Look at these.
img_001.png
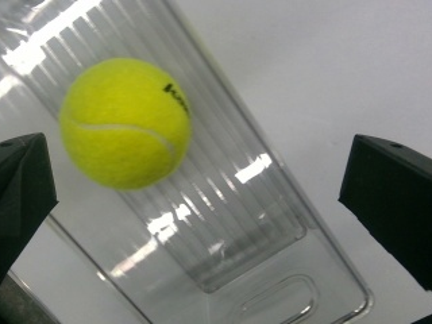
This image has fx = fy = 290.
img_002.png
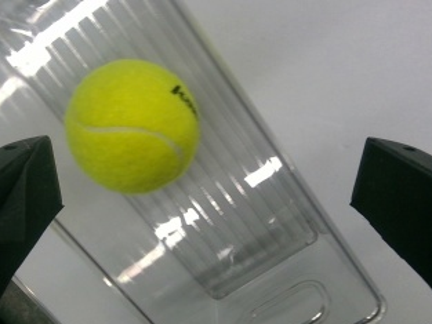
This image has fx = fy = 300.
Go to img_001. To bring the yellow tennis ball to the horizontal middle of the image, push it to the right.
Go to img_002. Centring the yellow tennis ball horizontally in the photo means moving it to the right.
